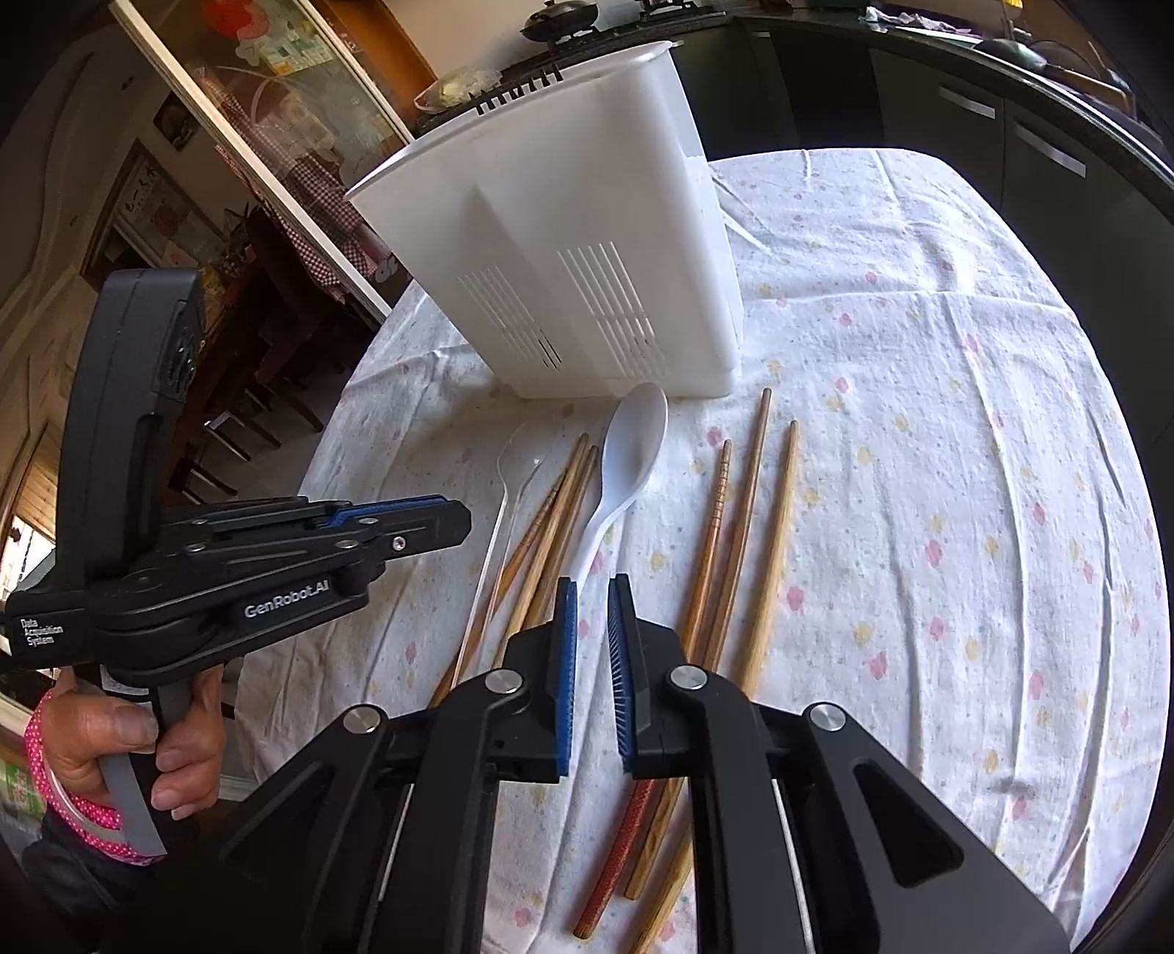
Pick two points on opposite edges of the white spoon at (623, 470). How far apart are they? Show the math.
True size ≈ 8.4 cm
Opposite edges: (596, 551), (652, 384)
Apparent size = √((652 - 596)² + (551 - 384)²) = 176 px
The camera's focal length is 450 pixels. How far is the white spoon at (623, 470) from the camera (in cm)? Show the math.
Depth = focal length × true size / apparent size = 450 × 8.4 / 176 = 21.5 cm
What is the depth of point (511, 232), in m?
0.150
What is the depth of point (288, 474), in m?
1.869
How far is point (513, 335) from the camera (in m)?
0.209
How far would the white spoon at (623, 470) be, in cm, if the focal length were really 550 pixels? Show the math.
Depth = focal length × true size / apparent size = 550 × 8.4 / 176 = 26.2 cm
